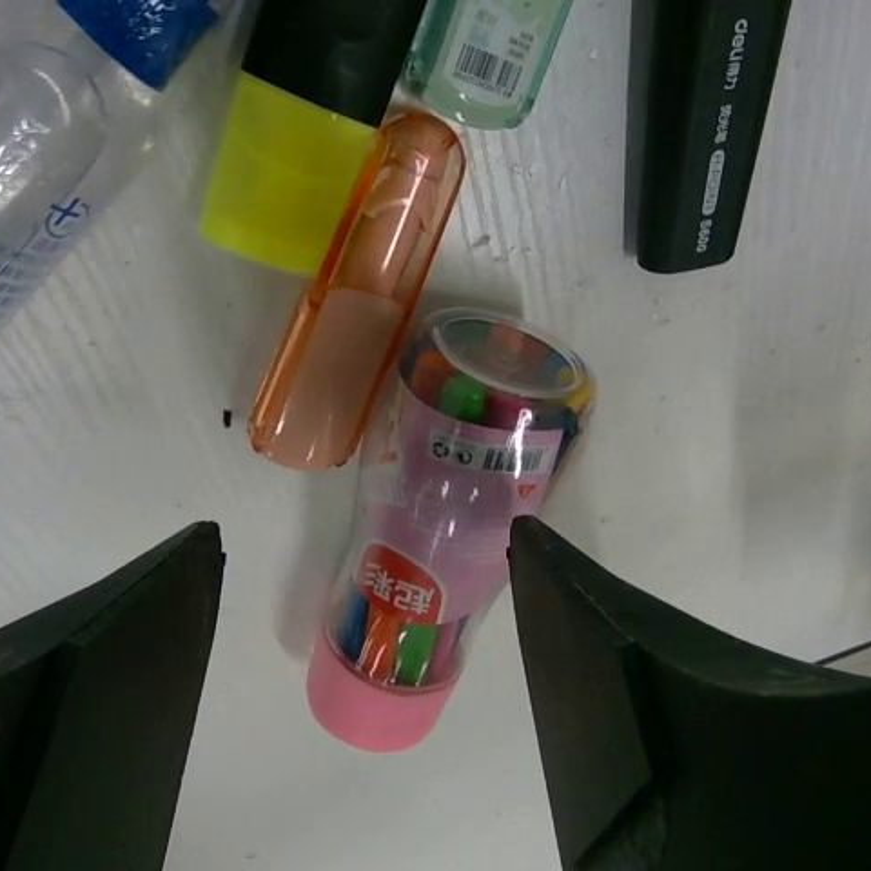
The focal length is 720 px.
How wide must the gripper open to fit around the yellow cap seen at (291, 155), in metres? 0.025 metres
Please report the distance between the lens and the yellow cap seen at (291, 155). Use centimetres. 13.4 centimetres
